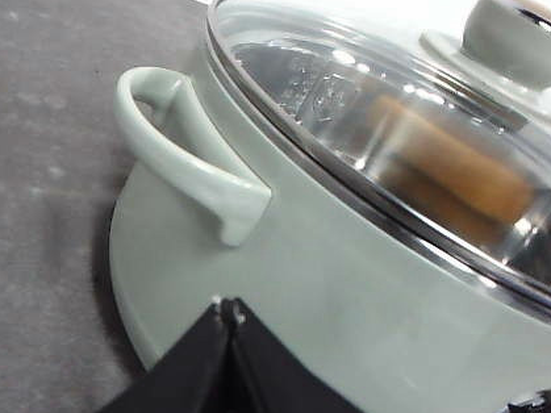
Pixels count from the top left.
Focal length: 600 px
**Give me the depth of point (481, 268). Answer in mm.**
Depth: 170mm.

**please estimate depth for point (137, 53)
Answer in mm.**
Close to 538mm.

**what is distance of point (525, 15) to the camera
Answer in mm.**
Close to 234mm.

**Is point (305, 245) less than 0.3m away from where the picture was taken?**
Yes.

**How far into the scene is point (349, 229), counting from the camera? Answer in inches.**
It's about 6.9in away.

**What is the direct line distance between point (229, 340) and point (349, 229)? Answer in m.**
I get 0.075m.

